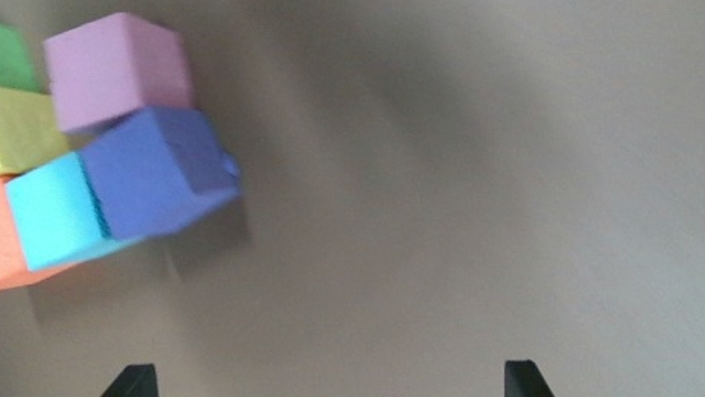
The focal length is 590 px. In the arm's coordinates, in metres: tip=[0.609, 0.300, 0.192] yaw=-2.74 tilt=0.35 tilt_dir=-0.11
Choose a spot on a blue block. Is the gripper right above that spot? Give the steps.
Blue block: pixel (160, 169)
Where the gripper would land: (449, 272)
Offset right in the image ≈ -0.151 m
Offset up in the image ≈ 0.062 m
Image right, in the arm's axes = (cos(yaw), sin(yaw)) = (cos(-2.74), sin(-2.74)) = (-0.920, -0.391)
Image up, in the arm's axes = (-sin(yaw), cos(yaw)) = (0.391, -0.920)
Move = offset right × image right + offset up × image up = -0.151 × (-0.920, -0.391) + 0.062 × (0.391, -0.920) = (0.163, 0.002) m
Goal = tip + move = (0.609, 0.300) + (0.163, 0.002) = (0.772, 0.302) m
Distance to move = √(0.163² + 0.002²) = 0.163 m
Lined up (within 0.02 m)? 0.163 ≥ 0.02, so no
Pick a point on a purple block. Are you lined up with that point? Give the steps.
Purple block: pixel (113, 66)
Where the gripper would land: (449, 272)
Offset right in the image ≈ -0.187 m
Offset up in the image ≈ 0.124 m
Image right, in the arm's axes = (cos(yaw), sin(yaw)) = (cos(-2.74), sin(-2.74)) = (-0.920, -0.391)
Image up, in the arm's axes = (-sin(yaw), cos(yaw)) = (0.391, -0.920)
Move = offset right × image right + offset up × image up = -0.187 × (-0.920, -0.391) + 0.124 × (0.391, -0.920) = (0.221, -0.041) m
Goal = tip + move = (0.609, 0.300) + (0.221, -0.041) = (0.830, 0.259) m
Distance to move = √(0.221² + (-0.041)²) = 0.225 m
Lined up (within 0.02 m)? 0.225 ≥ 0.02, so no
